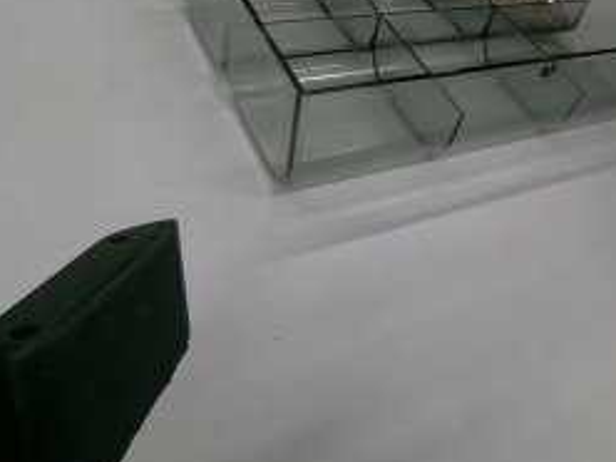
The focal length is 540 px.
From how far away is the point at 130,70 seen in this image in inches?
8.31

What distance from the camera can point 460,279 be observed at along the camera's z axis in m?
0.169

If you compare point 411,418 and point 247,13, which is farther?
point 247,13

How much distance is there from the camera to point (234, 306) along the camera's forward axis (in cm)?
15.5

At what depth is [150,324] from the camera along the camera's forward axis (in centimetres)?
7.8

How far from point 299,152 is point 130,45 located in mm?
98

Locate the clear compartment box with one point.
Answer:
(416, 55)

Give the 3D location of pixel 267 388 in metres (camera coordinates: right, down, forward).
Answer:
(-0.010, 0.041, 0.141)

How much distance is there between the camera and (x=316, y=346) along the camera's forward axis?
0.492ft

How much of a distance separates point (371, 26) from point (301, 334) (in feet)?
0.444

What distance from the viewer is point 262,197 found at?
0.181 metres

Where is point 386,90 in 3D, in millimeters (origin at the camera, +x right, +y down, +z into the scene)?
(23, -41, 155)

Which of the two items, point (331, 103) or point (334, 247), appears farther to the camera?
point (334, 247)

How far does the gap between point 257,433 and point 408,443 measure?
38 millimetres

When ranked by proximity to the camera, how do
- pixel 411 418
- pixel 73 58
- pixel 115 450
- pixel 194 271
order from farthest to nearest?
pixel 73 58, pixel 194 271, pixel 411 418, pixel 115 450

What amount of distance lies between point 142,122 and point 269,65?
0.194 feet

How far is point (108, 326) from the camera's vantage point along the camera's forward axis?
0.068m

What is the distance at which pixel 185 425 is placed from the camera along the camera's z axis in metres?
0.133
